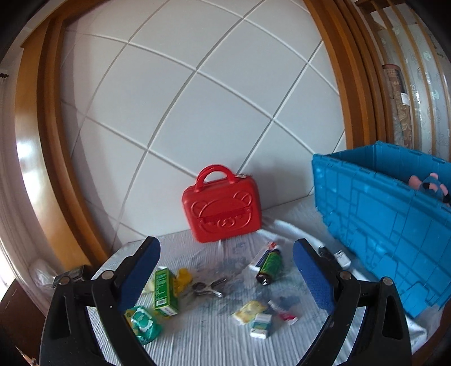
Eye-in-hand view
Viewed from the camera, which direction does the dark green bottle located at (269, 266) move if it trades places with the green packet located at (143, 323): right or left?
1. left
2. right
1
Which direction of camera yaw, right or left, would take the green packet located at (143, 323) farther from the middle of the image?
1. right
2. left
1
